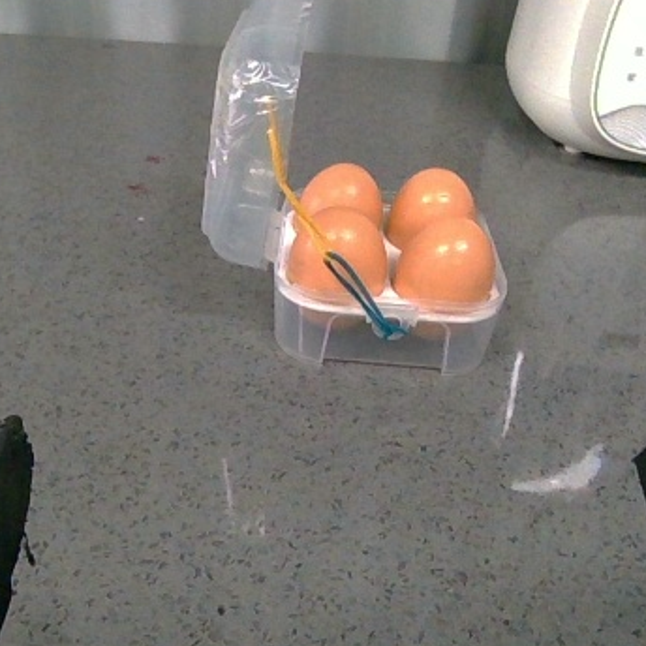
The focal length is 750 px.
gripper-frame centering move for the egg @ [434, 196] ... 0.07 m right, 0.07 m down
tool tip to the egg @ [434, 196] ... 0.26 m
